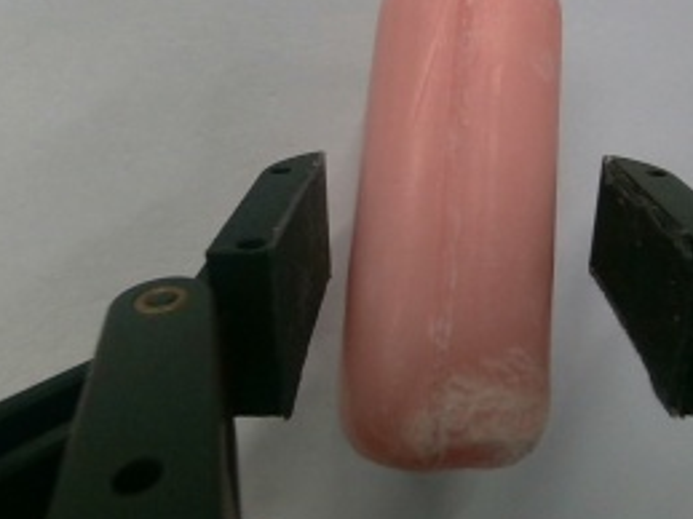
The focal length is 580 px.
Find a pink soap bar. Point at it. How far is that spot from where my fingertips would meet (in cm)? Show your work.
Where the fingertips would meet: pixel (451, 189), depth: about 10.8 cm
Pink soap bar: pixel (456, 226), depth: about 8.0 cm
Ahead = object depth - fingertip depth = 8.0 - 10.8 = -2.8 cm
Right of the fingertips: about -0.1 cm
Down from the fingertips: about 0.6 cm
Distance = sqrt(ahead^2 + right^2 + down^2) = sqrt((-2.8)^2 + (-0.1)^2 + 0.6^2) = 2.9 cm
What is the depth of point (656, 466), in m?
0.13
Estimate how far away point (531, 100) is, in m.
0.09
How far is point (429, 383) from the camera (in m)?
0.07
